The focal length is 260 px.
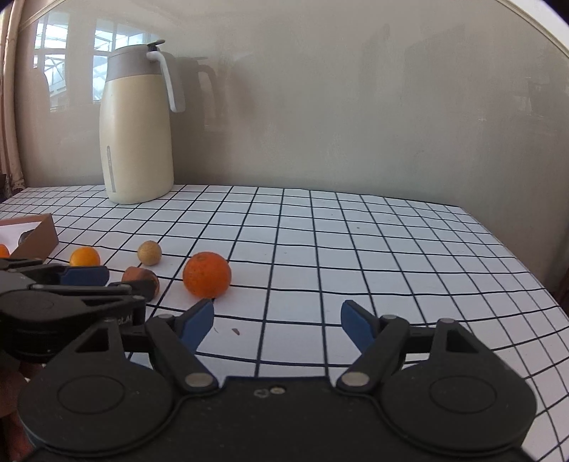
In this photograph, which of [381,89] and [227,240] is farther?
[381,89]

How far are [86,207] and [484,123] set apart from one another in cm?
82.1

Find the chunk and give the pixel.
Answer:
(141, 277)

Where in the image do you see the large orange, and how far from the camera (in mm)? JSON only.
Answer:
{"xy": [207, 274], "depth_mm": 212}

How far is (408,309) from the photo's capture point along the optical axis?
8.71 inches

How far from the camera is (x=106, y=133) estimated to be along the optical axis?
1.134 feet

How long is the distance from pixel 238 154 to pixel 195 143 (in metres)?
0.090

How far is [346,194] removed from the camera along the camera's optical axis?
47.7 cm

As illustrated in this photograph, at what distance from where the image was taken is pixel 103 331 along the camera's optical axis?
0.072 m

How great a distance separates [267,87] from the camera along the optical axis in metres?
0.431

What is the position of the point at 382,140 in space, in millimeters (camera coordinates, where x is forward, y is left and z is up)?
(456, -202, 194)

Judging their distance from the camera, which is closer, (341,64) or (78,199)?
(341,64)

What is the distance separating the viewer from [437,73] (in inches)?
14.69

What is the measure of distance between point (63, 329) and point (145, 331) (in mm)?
46

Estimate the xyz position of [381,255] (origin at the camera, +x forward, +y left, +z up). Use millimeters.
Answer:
(300, -124, -17)

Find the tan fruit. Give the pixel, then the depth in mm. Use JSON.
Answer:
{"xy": [150, 252], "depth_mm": 252}

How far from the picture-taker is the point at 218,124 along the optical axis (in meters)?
0.469

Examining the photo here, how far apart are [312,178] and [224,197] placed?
17.7 centimetres

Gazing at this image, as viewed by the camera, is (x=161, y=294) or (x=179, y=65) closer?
(x=161, y=294)

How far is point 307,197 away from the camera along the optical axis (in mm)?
454

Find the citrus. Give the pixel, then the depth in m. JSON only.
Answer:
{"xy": [84, 256], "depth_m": 0.222}
